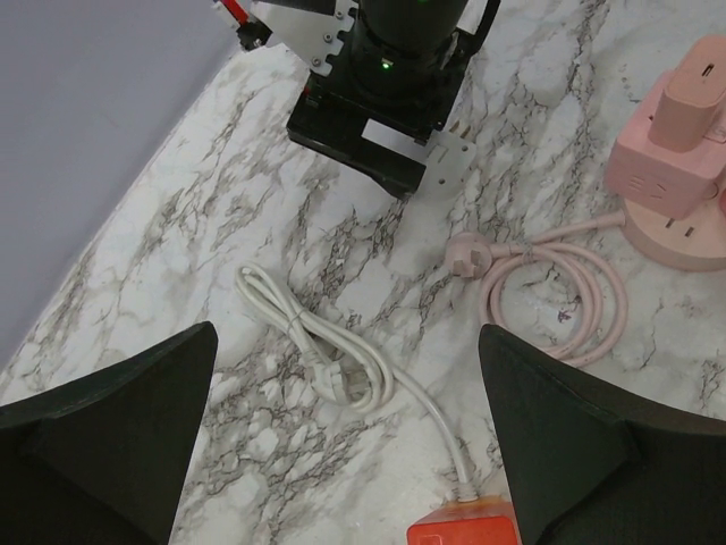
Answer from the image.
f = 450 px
When the surface at (461, 50) and the surface at (315, 270) are compared by distance to the camera, the closer is the surface at (461, 50).
The Euclidean distance from the surface at (445, 411) to the surface at (461, 50) measures 26.8 cm.
The real-world distance between the surface at (59, 153) and the surface at (203, 464) is approximately 37.0 cm.
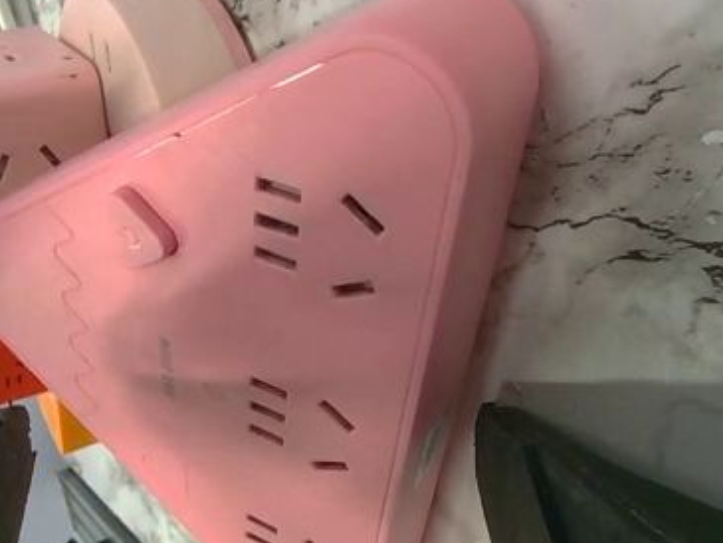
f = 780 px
When the surface at (92, 280) and the surface at (359, 163) are compared by distance to the camera, the closer is the surface at (359, 163).
The Euclidean distance from the surface at (238, 528) to the surface at (272, 6) measures 12.1 cm.
The real-world distance between the surface at (676, 20) and the surface at (216, 371) is approximately 9.5 cm.
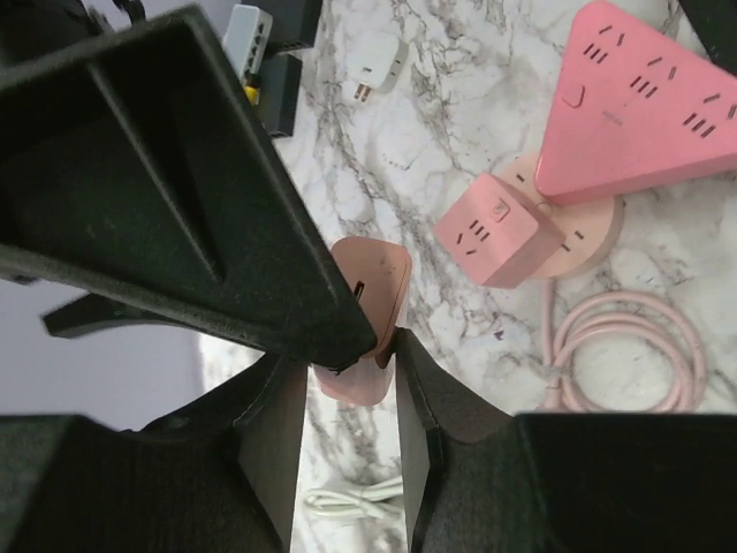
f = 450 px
When the surface at (529, 112) and the surface at (27, 21) are compared by distance to the camera, the closer is the surface at (27, 21).
The Euclidean distance from the surface at (27, 21) to the surface at (706, 183) measures 36.9 cm.
The real-world distance between the surface at (473, 133) and the surface at (529, 249) is approximately 16.5 cm.
